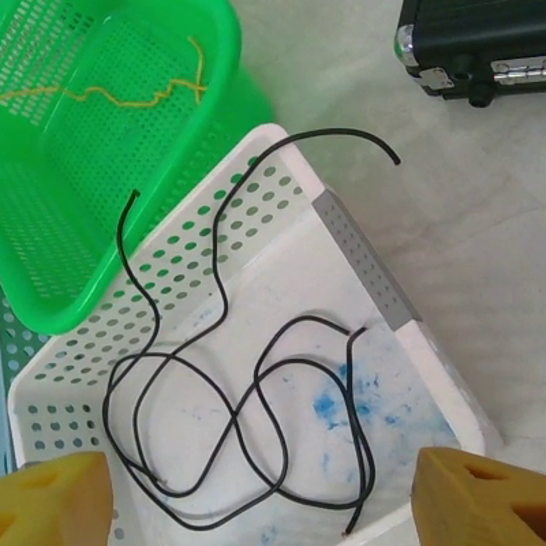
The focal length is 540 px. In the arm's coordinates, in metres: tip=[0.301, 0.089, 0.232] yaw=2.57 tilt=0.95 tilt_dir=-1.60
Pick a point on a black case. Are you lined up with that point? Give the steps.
Black case: pixel (496, 19)
Where the gripper would land if lowered straight down: (522, 455)
Error right in the picture ~ 0.032 m (measured in the arm's xy plane; from this camera angle, the point appears left of the landing spot)
Error up in the picture ~ 0.194 m
Picture right, in the arm's axes = (cos(yaw), sin(yaw)) = (cos(2.57), sin(2.57)) = (-0.841, 0.541)
Picture up, in the arm's axes = (-sin(yaw), cos(yaw)) = (-0.541, -0.841)
Move = error right * picture right + error up * picture up = 0.032 * (-0.841, 0.541) + 0.194 * (-0.541, -0.841) = (-0.132, -0.146) m
New position = tip + move = (0.301, 0.089) + (-0.132, -0.146) = (0.169, -0.057) m
Length of the move = sqrt((-0.132)**2 + (-0.146)**2) = 0.197 m
Lined up (within 0.02 m)? 0.197 >= 0.02, so no
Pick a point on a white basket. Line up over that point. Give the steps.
White basket: pixel (295, 254)
Where the gripper would land if lowered straight down: (522, 455)
Error right in the picture ~ -0.123 m
Error up in the picture ~ 0.132 m
Picture right, in the arm's axes = (cos(yaw), sin(yaw)) = (cos(2.57), sin(2.57)) = (-0.841, 0.541)
Picture up, in the arm's axes = (-sin(yaw), cos(yaw)) = (-0.541, -0.841)
Move = error right * picture right + error up * picture up = -0.123 * (-0.841, 0.541) + 0.132 * (-0.541, -0.841) = (0.032, -0.178) m
New position = tip + move = (0.301, 0.089) + (0.032, -0.178) = (0.333, -0.089) m
Length of the move = sqrt(0.032**2 + (-0.178)**2) = 0.181 m
Lined up to begin with (within 0.02 m)? 0.181 >= 0.02, so no
